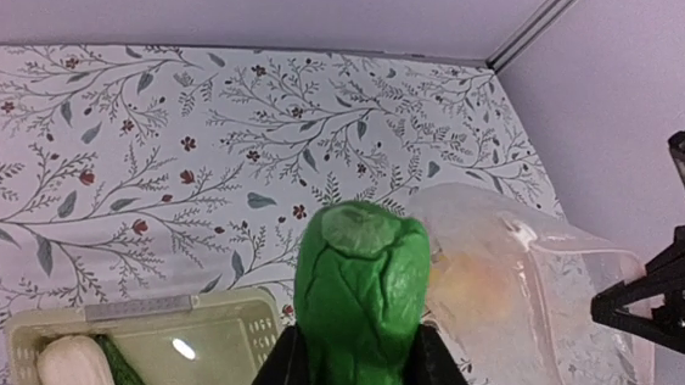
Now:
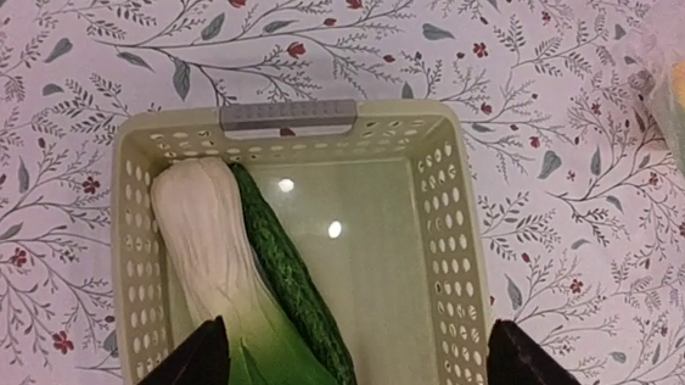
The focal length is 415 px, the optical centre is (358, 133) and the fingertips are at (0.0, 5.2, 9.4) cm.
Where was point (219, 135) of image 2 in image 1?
[86, 325]
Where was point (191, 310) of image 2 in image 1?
out of view
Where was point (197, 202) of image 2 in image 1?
[78, 378]
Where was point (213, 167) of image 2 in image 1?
[85, 346]
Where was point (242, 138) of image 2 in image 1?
[105, 324]
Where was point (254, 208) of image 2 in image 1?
[122, 374]
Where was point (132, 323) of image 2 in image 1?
out of view
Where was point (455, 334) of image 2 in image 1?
out of view
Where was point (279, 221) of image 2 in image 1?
[143, 380]
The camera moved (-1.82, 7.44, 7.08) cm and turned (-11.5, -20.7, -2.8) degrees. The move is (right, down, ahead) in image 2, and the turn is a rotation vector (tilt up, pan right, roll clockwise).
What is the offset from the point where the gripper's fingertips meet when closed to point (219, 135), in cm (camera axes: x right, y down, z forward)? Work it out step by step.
Same point in image 1: (86, 325)
Lens distortion: too large to triangulate
Depth ~ 24.4 cm
Right of the camera ~ -8.5 cm
Down from the camera ~ 0.1 cm
Offset = (right, down, depth) - fingertips = (-8.5, 0.1, 24.4) - (0.0, 5.2, 9.4) = (-8.5, -5.1, 15.0) cm
Between the fingers? no
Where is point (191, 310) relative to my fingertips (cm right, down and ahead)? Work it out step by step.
Same point in image 1: out of view, so can't triangulate
Depth ~ 22.3 cm
Right of the camera ~ -10.1 cm
Down from the camera ~ 10.7 cm
Offset = (right, down, depth) - fingertips = (-10.1, 10.7, 22.3) - (0.0, 5.2, 9.4) = (-10.1, 5.5, 12.9) cm
Between the fingers? no
